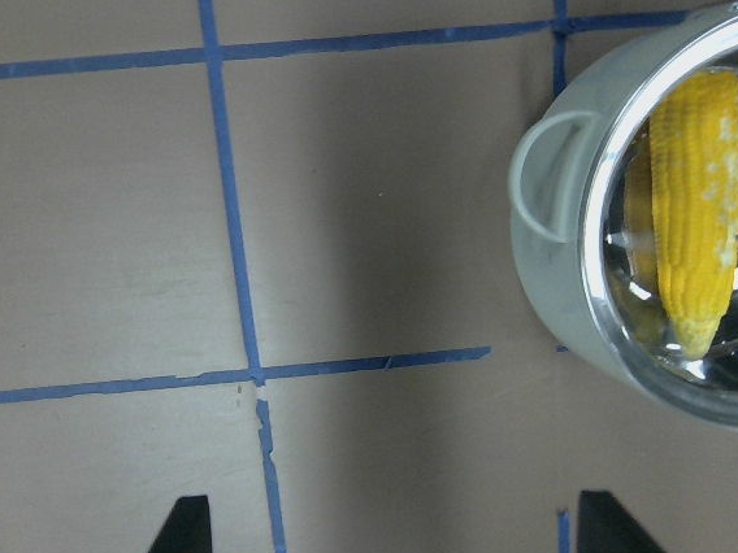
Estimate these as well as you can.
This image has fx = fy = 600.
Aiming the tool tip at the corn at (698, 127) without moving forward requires 196mm right and 131mm up.
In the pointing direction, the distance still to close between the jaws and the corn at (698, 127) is 212mm.
